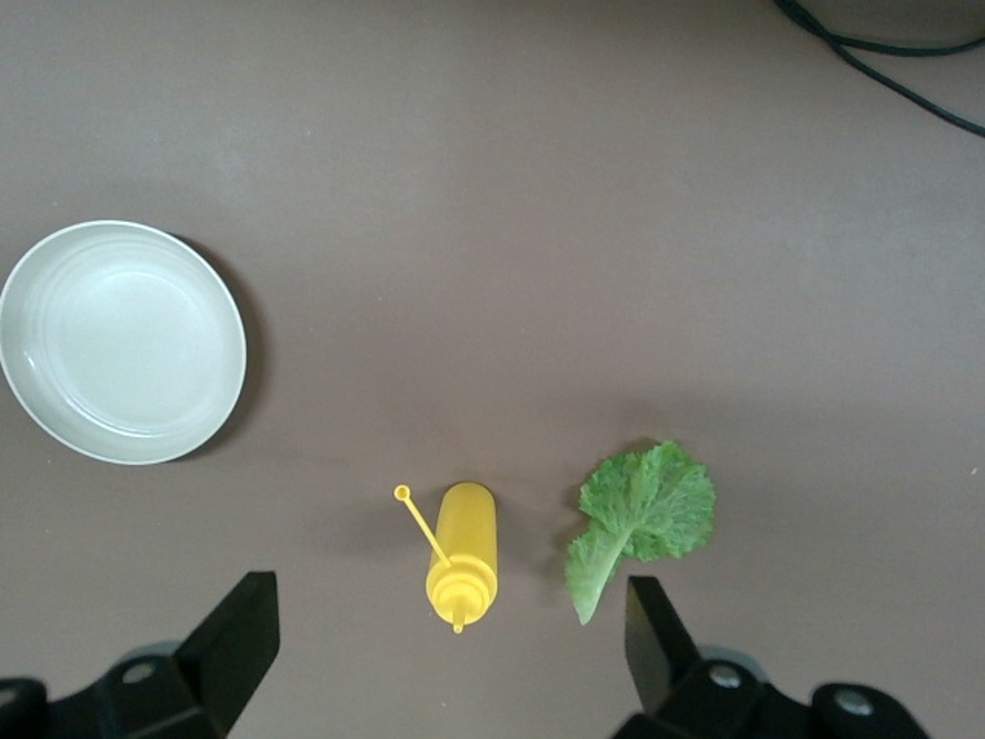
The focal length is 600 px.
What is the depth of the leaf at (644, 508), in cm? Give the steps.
Actual size ≈ 14.1 cm
Endpoints: (568, 560), (703, 469)
Size in the image = √((703 - 568)² + (560 - 469)²) = 163 px
Distance from the camera = focal length × actual size / size in the image = 600 × 14.1 / 163 = 51.9 cm
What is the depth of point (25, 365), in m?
0.485
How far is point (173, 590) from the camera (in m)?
0.541
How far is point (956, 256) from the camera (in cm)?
49.6
